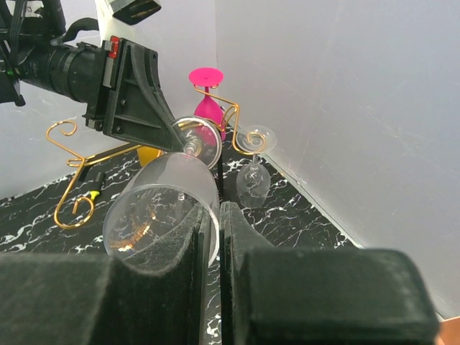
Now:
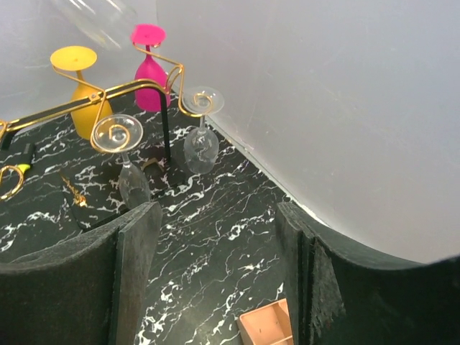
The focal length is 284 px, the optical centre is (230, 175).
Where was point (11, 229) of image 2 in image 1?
[79, 249]
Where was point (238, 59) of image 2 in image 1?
[292, 95]
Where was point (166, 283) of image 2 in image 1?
[213, 316]
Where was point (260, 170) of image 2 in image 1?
[313, 205]
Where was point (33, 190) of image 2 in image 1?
[100, 214]
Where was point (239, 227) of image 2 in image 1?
hidden
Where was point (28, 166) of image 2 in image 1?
[98, 192]
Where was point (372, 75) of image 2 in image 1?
[438, 112]
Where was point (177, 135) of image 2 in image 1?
[230, 167]
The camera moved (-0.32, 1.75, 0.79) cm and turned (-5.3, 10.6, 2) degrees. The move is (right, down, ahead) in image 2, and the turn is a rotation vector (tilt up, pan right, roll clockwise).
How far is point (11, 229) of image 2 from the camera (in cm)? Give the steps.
In image 1: (79, 249)
Lens distortion: small
Without the rotation = (79, 249) rotated by (5.3, -10.6, -2) degrees = (10, 236)
Parallax in y = 236 - 229 = 7 px, too small to triangulate
Depth: about 59.5 cm
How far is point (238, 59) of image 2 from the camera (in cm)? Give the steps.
In image 1: (292, 95)
Lens distortion: small
Without the rotation = (292, 95) rotated by (5.3, -10.6, -2) degrees = (236, 67)
Parallax in y = 67 - 59 = 8 px, too small to triangulate
Depth: about 67.8 cm
